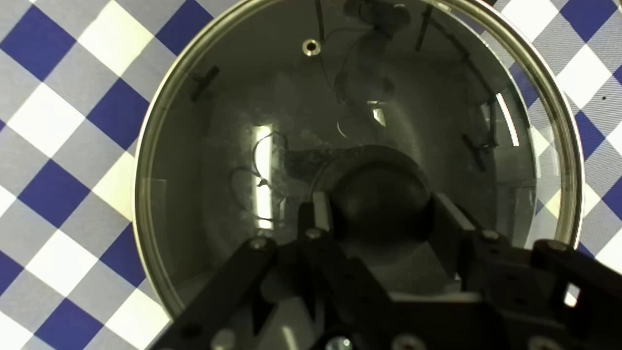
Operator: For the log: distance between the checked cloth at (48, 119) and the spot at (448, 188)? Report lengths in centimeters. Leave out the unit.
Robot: 31
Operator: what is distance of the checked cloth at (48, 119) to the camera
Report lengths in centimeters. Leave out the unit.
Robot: 29
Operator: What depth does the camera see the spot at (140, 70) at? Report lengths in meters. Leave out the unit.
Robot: 0.29
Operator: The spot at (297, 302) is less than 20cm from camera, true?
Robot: Yep
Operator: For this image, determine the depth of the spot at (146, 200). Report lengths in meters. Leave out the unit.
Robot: 0.20
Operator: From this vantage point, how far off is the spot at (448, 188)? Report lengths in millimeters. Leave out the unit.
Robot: 210
